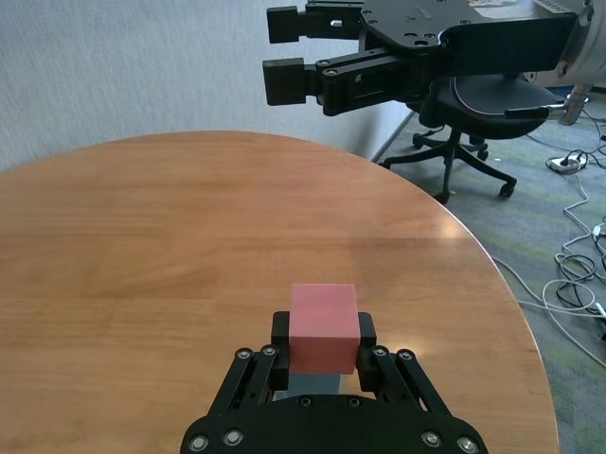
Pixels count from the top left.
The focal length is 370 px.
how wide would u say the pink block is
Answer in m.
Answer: 0.030 metres
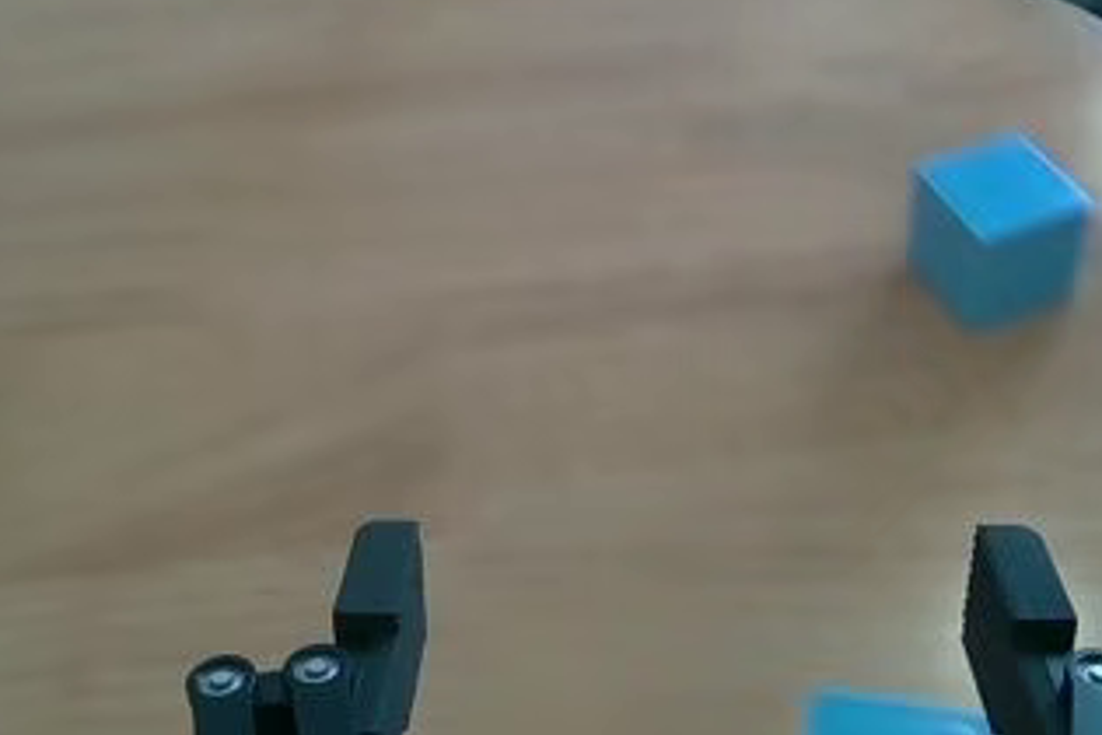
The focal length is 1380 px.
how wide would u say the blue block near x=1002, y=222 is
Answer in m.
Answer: 0.040 metres
